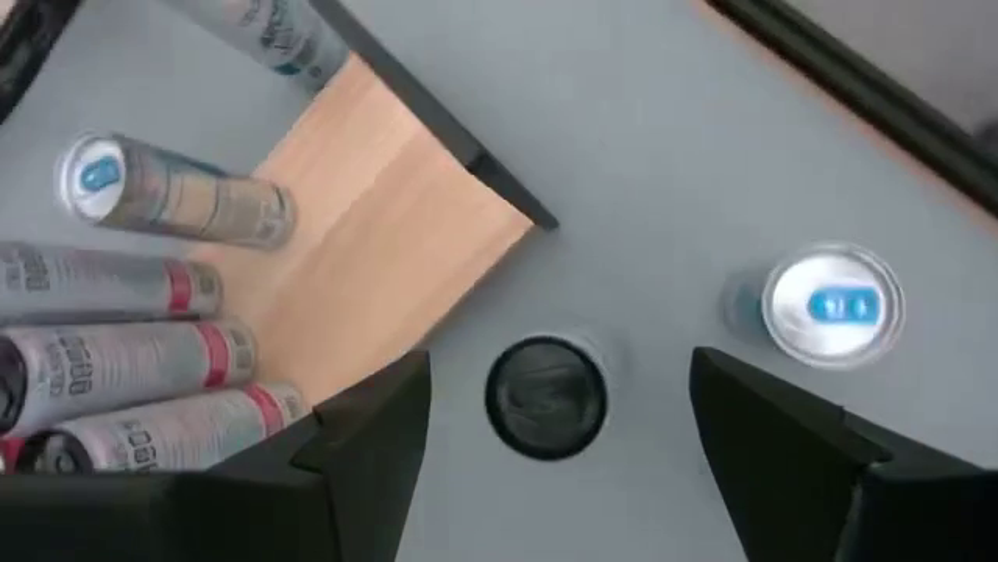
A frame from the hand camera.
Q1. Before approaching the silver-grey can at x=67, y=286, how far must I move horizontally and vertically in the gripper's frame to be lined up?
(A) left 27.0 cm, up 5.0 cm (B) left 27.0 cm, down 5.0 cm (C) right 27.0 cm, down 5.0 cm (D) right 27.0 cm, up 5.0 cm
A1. B

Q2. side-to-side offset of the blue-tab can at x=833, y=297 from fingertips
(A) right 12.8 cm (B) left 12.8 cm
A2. A

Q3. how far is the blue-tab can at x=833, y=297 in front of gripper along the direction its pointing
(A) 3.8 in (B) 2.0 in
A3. A

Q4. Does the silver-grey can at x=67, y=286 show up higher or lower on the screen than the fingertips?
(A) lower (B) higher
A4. B

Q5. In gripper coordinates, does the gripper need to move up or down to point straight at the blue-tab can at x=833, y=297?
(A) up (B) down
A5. B

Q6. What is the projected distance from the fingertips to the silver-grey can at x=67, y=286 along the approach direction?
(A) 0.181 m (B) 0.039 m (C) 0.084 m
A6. A

